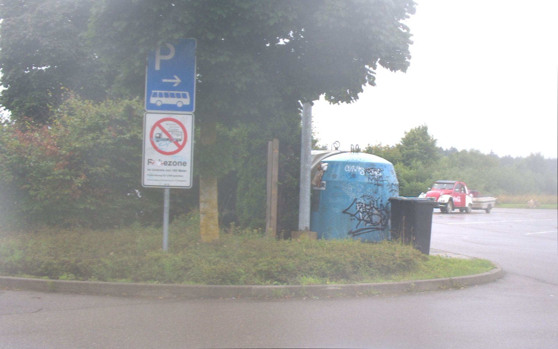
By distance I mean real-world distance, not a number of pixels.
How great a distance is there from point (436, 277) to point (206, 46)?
4115 mm

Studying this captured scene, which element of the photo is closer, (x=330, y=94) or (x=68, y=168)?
(x=330, y=94)

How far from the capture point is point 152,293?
10.8m

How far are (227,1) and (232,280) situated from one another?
319cm

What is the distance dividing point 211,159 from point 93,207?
169 inches

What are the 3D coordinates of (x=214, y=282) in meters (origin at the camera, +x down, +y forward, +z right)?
(1.26, 11.33, -0.71)

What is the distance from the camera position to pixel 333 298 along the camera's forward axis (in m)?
11.0

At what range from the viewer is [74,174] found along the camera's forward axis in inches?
623

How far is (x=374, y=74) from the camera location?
12787 mm

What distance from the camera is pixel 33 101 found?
22.1 meters

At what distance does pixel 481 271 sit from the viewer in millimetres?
13974

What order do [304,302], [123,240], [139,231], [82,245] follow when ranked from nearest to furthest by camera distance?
[304,302], [82,245], [123,240], [139,231]

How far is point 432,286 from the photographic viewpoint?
1177cm

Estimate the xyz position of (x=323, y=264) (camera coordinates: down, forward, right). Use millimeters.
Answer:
(1096, 11725, 541)

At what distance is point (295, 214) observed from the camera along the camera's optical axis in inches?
667

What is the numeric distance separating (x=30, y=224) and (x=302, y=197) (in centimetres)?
453

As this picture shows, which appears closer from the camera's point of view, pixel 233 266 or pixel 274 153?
pixel 233 266

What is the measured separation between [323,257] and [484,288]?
2.11 metres

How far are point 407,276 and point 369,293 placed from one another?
4.38 ft

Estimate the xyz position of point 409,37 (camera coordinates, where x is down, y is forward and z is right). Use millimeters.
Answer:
(-1648, 12336, 1636)

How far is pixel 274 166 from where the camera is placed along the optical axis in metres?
16.6

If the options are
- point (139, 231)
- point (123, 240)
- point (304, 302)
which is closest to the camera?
point (304, 302)
